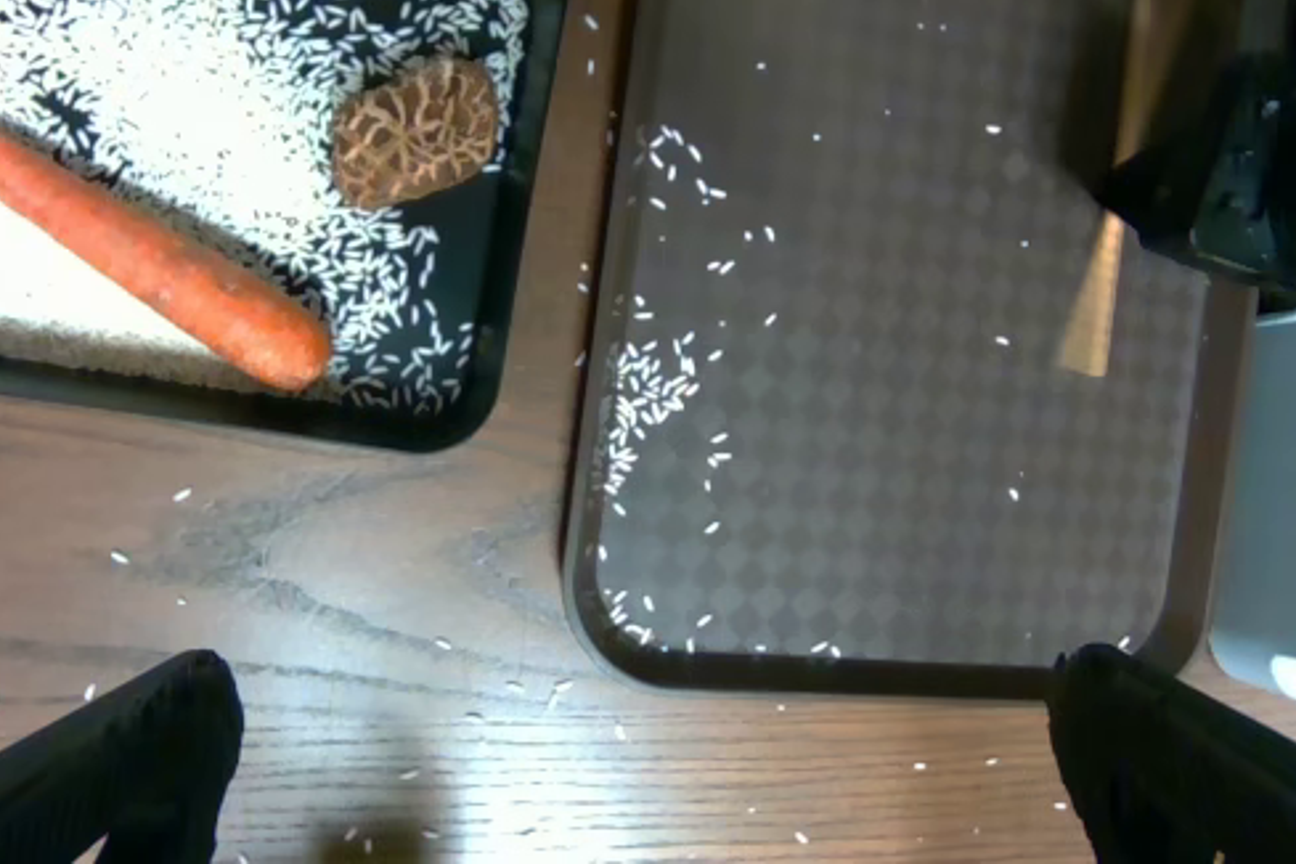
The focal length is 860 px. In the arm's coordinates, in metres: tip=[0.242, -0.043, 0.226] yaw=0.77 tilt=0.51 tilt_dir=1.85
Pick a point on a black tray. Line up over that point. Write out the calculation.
Black tray: pixel (491, 239)
Spot straight below the gripper: (482, 467)
Error right in the image ≈ 0.002 m
Error up in the image ≈ 0.085 m
Image right, in the arm's axes = (cos(yaw), sin(yaw)) = (cos(0.77), sin(0.77)) = (0.718, 0.696)
Image up, in the arm's axes = (-sin(yaw), cos(yaw)) = (-0.696, 0.718)
Move = error right × image right + error up × image up = 0.002 × (0.718, 0.696) + 0.085 × (-0.696, 0.718) = (-0.058, 0.062) m
Target = tip + move = (0.242, -0.043) + (-0.058, 0.062) = (0.184, 0.019) m
Distance to move = √((-0.058)² + 0.062²) = 0.085 m
Lined up before moving (within 0.02 m)? 0.085 ≥ 0.02, so no
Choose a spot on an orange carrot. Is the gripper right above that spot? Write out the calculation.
Orange carrot: pixel (208, 295)
Spot straight below the gripper: (482, 467)
Error right in the image ≈ -0.089 m
Error up in the image ≈ 0.059 m
Image right, in the arm's axes = (cos(yaw), sin(yaw)) = (cos(0.77), sin(0.77)) = (0.718, 0.696)
Image up, in the arm's axes = (-sin(yaw), cos(yaw)) = (-0.696, 0.718)
Move = error right × image right + error up × image up = -0.089 × (0.718, 0.696) + 0.059 × (-0.696, 0.718) = (-0.105, -0.020) m
Target = tip + move = (0.242, -0.043) + (-0.105, -0.020) = (0.137, -0.063) m
Distance to move = √((-0.105)² + (-0.020)²) = 0.107 m
Lined up (within 0.02 m)? 0.107 ≥ 0.02, so no
